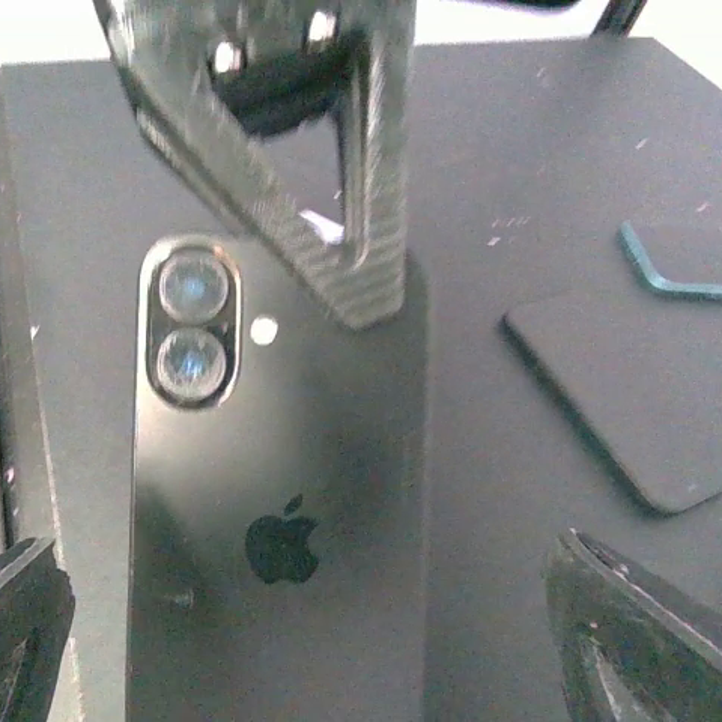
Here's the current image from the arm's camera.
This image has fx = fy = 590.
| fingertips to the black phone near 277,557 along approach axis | 3.2 centimeters. |
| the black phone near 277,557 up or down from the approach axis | Down. |
